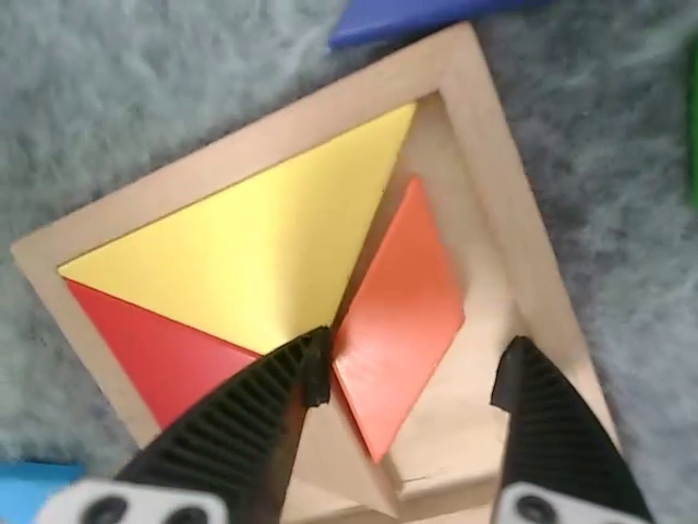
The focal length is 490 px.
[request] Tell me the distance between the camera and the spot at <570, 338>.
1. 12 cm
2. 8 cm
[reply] 1
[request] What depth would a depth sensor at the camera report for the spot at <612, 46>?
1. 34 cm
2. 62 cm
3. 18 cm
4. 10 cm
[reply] 4
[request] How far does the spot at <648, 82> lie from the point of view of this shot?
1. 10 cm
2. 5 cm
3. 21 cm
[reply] 1
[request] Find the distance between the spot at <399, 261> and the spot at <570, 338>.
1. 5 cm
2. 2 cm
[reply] 1
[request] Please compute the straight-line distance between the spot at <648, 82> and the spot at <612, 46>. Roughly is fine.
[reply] 1 cm
